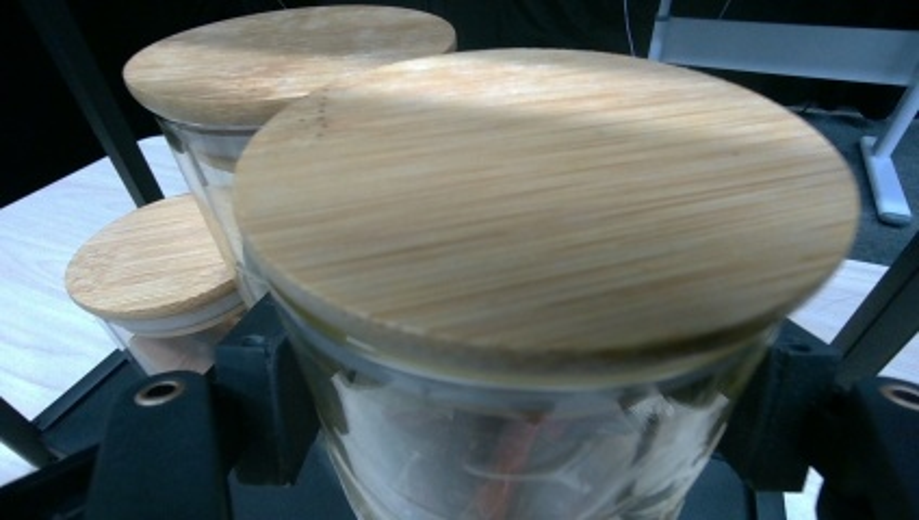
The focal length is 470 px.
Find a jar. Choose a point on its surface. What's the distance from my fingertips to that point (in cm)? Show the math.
Where the fingertips would meet: pixel (496, 287), depth ≈ 11.2 cm
Jar: pixel (547, 222), depth ≈ 5.1 cm
Forward = object depth - fingertip depth = 5.1 - 11.2 = -6.1 cm
Right of the fingertips ≈ 0.1 cm
Down from the fingertips ≈ -1.1 cm
Straight-line distance = √(forward² + right² + down²) = √((-6.1)² + 0.1² + (-1.1)²) = 6.2 cm
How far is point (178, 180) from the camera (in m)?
0.402
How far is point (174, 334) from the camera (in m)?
0.143
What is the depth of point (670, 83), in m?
0.076
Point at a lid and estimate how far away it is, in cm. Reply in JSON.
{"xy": [217, 74], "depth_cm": 8.5}
